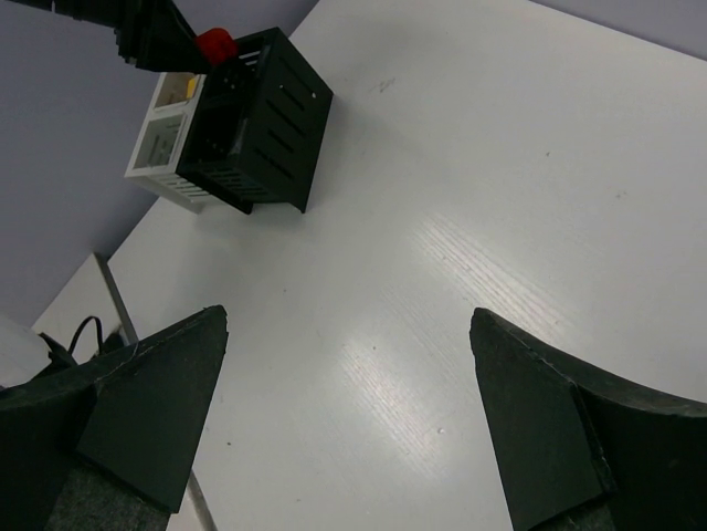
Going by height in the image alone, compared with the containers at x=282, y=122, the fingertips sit lower.
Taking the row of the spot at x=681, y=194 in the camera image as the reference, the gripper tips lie below it.
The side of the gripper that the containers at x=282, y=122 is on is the left.
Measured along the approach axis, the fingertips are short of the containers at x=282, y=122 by 0.39 meters.
